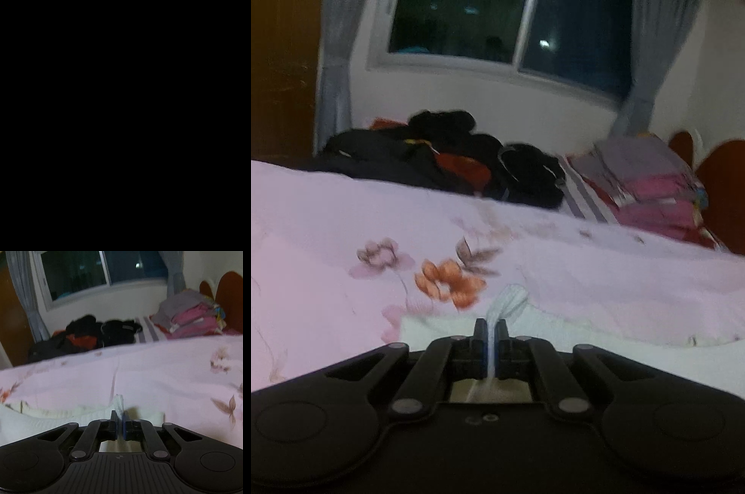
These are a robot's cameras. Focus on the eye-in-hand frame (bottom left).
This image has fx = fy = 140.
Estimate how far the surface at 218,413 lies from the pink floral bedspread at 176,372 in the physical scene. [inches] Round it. About 5 in apart.
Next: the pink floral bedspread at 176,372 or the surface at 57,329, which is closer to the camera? The pink floral bedspread at 176,372 is nearer.
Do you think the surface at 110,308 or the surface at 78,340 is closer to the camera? The surface at 78,340 is closer.
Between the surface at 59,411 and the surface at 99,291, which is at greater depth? The surface at 99,291, it's more distant.
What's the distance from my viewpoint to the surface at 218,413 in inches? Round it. The surface at 218,413 sits about 7 in away.
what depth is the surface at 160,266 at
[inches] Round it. 51 in from the camera.
